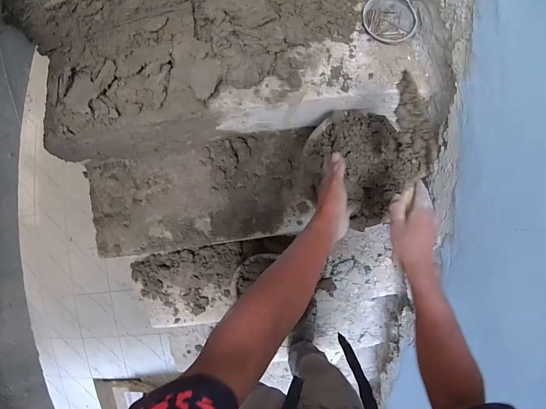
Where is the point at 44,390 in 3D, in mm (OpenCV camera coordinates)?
(-443, 357, 445)

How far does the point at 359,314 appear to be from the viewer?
125.8cm

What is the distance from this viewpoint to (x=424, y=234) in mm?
438

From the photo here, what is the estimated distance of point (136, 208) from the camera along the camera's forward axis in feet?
2.767

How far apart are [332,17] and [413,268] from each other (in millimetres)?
557

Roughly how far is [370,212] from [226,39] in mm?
464

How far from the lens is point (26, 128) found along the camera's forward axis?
2959mm

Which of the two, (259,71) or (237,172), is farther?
(237,172)

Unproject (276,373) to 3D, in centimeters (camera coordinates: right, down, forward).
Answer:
(1.0, 78.0, 138.4)

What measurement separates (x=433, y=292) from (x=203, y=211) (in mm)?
604

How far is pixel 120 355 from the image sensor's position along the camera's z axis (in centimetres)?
302.4

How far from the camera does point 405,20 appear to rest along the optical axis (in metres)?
0.621

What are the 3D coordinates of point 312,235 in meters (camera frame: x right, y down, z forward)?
(0.054, 0.042, 0.450)

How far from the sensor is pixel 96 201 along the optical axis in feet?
2.779

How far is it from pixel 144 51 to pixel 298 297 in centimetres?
55.4

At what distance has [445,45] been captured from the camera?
555 mm

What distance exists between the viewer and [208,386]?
0.834ft

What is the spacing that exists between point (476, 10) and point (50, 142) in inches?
35.17

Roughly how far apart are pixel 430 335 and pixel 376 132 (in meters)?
0.419
